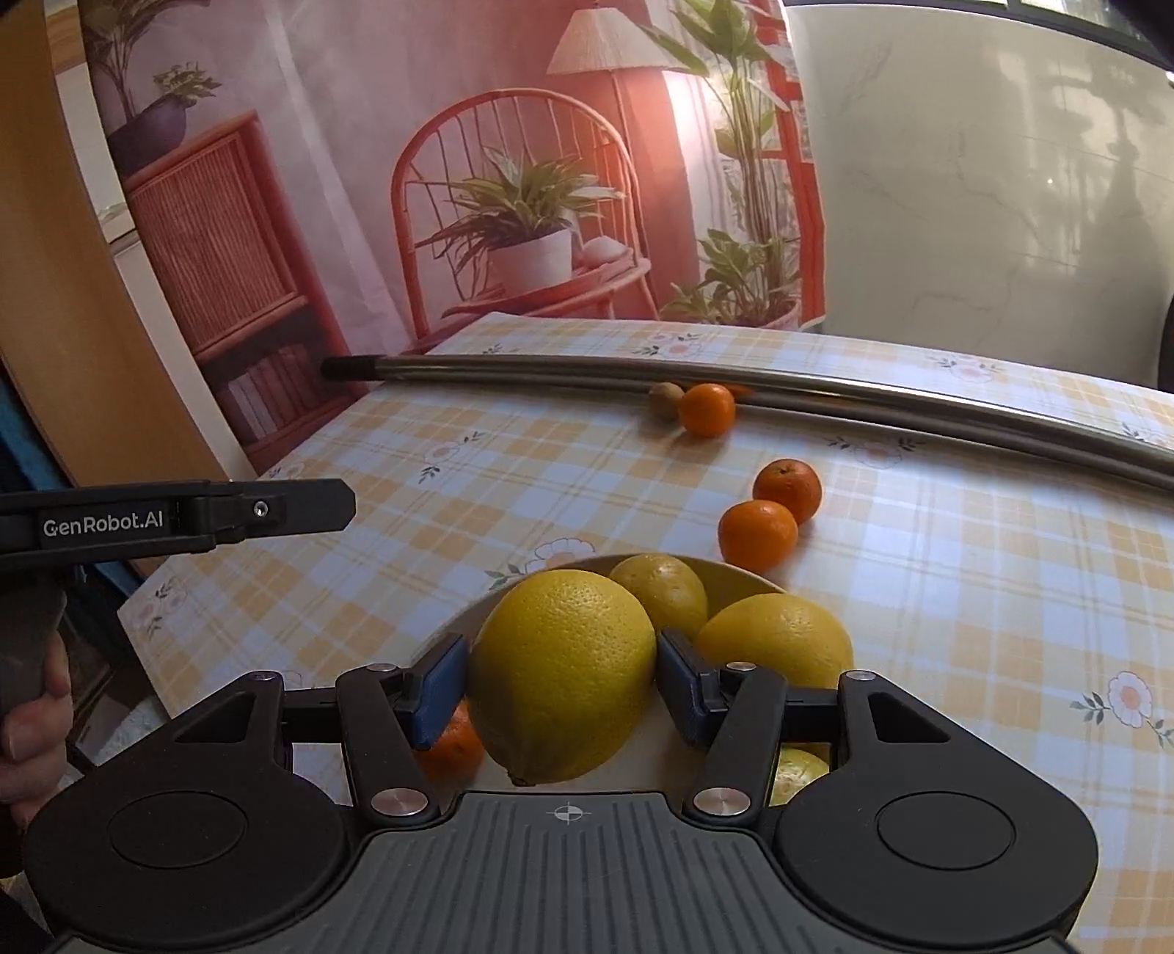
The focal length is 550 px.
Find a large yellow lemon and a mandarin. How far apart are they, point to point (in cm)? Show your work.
Large yellow lemon: pixel (560, 671), depth ~ 11.2 cm
Mandarin: pixel (456, 745), depth ~ 19.5 cm
Gap in the image plane ~ 6.8 cm
Depth gap = 19.5 - 11.2 = 8.3 cm
Distance = sqrt(gap in the image plane**2 + depth gap**2) = sqrt(6.8**2 + 8.3**2) = 10.7 cm
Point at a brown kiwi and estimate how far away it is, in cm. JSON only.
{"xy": [665, 400], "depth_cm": 37.4}
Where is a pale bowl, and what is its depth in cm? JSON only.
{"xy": [734, 572], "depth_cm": 22.9}
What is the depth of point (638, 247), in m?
0.86
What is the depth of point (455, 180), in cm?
67.5
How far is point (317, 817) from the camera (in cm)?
5.1
